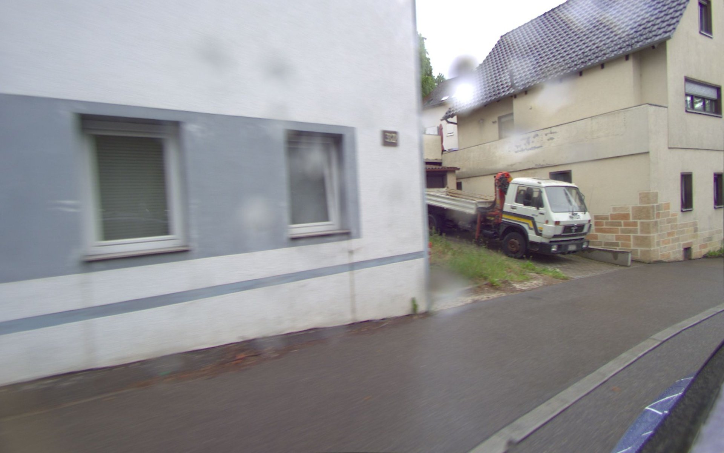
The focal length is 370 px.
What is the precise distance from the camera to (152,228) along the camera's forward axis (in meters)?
3.80

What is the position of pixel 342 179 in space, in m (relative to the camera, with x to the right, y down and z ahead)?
(-0.19, -0.54, 4.98)

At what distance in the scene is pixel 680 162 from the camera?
475 inches

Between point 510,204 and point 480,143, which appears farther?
point 480,143

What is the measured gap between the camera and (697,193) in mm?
12696

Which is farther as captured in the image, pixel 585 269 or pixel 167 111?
pixel 585 269

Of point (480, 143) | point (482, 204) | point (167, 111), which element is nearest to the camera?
point (167, 111)

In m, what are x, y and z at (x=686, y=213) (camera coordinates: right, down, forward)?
(10.90, -0.28, 12.38)

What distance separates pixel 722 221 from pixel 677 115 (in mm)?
4866

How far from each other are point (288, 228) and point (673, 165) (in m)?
13.2

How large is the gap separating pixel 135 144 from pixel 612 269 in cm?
1097

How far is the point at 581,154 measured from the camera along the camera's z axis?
13049 mm

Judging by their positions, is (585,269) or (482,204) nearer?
(585,269)

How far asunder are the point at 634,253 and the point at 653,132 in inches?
142

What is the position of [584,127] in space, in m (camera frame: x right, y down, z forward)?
(7.82, -3.12, 12.88)

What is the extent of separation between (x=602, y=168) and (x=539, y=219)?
13.8 feet

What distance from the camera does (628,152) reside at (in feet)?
38.7

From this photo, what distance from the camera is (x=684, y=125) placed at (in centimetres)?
1215

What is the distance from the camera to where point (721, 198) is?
14.1 m

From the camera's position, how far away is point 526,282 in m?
7.77

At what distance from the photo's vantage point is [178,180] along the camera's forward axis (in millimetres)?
3911

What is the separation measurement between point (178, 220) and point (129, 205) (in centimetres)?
47

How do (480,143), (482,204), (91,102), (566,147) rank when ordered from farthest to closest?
(480,143) > (566,147) > (482,204) > (91,102)
